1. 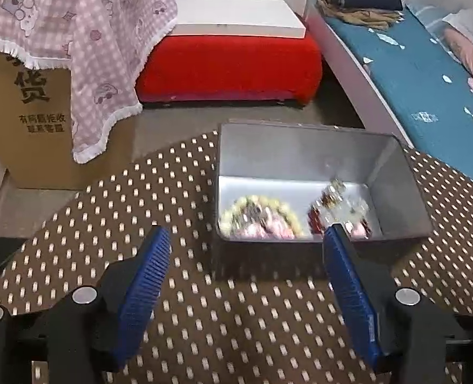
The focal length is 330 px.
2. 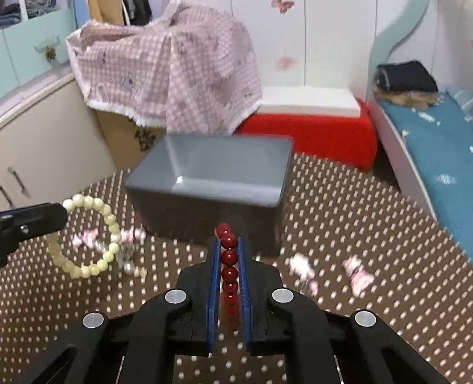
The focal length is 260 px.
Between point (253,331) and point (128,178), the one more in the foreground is point (253,331).
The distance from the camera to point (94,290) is 21.8 centimeters.
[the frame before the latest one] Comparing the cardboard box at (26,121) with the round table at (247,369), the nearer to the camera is the round table.
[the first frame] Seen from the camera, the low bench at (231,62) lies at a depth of 120.7 centimeters.
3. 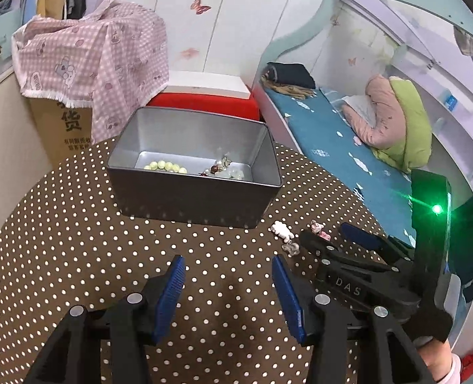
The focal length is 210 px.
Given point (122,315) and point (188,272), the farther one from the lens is point (188,272).
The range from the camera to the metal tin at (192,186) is 15.4 centimeters.
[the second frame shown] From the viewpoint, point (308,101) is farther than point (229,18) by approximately 18.4 centimeters.
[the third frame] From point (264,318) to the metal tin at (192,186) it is 13.0 centimeters.
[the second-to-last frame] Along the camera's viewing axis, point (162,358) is 5.1 centimeters out.
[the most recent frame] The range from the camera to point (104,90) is 53.6 centimeters.
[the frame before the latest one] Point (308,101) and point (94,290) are 128.4 centimeters apart.
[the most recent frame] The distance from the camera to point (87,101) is 54.4 centimeters.
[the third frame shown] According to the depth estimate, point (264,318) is 15.8 centimeters from the camera.
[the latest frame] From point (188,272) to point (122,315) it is 11.5 centimeters.
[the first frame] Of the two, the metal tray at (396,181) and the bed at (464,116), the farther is the bed.
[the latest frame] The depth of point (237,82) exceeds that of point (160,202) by 111.2 centimeters.
